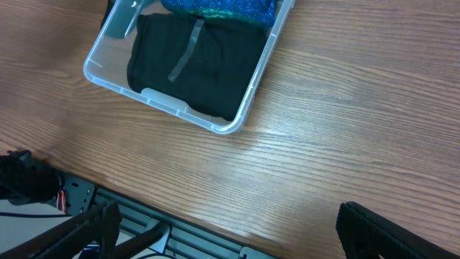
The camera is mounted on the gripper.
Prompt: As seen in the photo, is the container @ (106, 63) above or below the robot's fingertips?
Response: above

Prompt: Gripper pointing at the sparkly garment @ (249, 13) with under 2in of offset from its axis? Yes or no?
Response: no

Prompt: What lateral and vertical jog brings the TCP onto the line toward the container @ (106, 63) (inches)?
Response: 8.3in left, then 0.3in up

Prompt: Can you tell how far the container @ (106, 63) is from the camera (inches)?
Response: 15.7in

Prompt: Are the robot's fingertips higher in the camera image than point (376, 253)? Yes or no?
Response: yes

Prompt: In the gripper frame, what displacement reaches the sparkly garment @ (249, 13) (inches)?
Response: 1.3in right, then 3.3in up, then 14.1in forward

